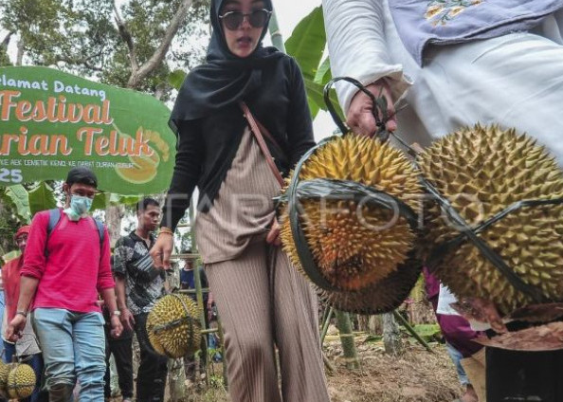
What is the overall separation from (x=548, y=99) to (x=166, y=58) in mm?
17215

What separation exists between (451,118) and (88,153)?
4950 mm

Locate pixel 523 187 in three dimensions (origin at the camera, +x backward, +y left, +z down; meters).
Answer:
(-0.95, -0.43, -0.02)

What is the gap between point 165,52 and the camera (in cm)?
1367

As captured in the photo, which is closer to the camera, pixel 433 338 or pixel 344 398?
pixel 344 398

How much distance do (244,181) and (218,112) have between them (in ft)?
1.06

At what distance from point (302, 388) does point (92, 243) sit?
244 cm

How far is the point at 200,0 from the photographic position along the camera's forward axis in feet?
56.1

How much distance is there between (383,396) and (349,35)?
410cm

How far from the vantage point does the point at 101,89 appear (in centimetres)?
566

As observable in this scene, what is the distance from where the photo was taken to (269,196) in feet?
7.02

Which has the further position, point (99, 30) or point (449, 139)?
point (99, 30)

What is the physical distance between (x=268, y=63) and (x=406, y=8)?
103cm

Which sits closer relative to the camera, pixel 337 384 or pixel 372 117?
pixel 372 117

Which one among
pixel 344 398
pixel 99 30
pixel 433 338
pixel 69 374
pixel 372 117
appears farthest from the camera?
pixel 99 30

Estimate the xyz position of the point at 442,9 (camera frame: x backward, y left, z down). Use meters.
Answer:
(-1.27, -0.38, -0.45)

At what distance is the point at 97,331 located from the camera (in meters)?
3.72

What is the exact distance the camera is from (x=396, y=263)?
1.05 metres

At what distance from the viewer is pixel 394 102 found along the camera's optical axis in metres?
1.33

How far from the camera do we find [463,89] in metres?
1.20

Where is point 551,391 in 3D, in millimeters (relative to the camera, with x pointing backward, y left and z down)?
(-1148, -586, 413)

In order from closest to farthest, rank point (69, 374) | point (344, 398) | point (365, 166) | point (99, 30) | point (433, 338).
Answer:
point (365, 166), point (69, 374), point (344, 398), point (433, 338), point (99, 30)

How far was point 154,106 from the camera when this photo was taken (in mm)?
6095
